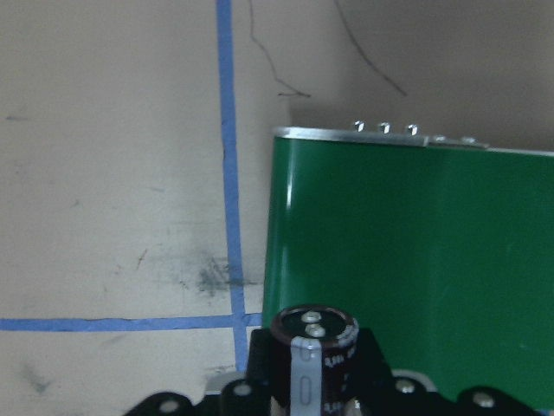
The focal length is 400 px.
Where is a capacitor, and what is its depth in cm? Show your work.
Location: (314, 337)
Endpoints: (270, 360), (353, 360)
Apparent size = 353 − 270 = 83 px
Real size ≈ 2.7 cm
Distance = focal length × real size ÷ apparent size = 400 × 2.7 ÷ 83 = 13.0 cm
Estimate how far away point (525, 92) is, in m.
0.271
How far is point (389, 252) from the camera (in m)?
0.223
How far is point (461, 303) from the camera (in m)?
0.228
